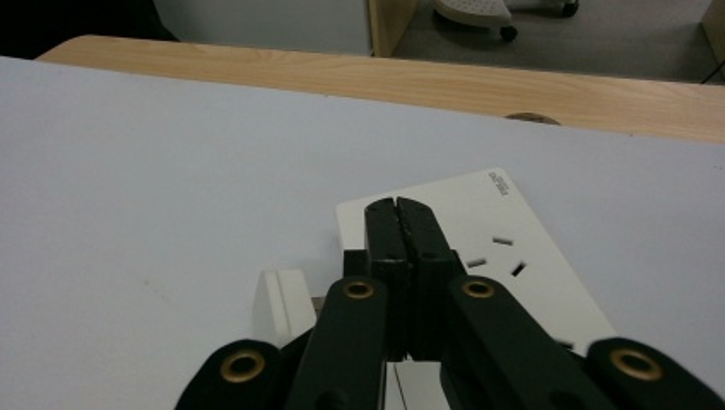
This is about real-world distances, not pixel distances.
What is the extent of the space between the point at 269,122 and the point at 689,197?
0.254 m

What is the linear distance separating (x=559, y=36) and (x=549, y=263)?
174.0 cm

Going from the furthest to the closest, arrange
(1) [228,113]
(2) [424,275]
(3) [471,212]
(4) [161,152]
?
(1) [228,113] → (4) [161,152] → (3) [471,212] → (2) [424,275]

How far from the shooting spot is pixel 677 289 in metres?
0.158

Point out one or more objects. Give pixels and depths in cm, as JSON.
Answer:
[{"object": "white plug block", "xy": [276, 304], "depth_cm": 13.3}]

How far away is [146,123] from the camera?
0.935 ft

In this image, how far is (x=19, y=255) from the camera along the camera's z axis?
210mm

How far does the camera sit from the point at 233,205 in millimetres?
218

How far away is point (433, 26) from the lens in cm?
170.8

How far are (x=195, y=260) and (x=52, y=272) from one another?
0.081 m

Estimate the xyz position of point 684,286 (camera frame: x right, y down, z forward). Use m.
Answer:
(0.139, 0.035, 0.158)

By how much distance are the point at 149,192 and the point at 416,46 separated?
1.566 metres

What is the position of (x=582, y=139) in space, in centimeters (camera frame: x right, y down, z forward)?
(13.4, -4.0, 22.4)

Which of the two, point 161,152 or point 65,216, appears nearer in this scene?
point 65,216

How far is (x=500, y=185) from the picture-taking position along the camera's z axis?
0.570ft

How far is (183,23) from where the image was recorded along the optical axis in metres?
1.522

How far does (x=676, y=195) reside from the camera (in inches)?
7.48

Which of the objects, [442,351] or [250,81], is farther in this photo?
[250,81]
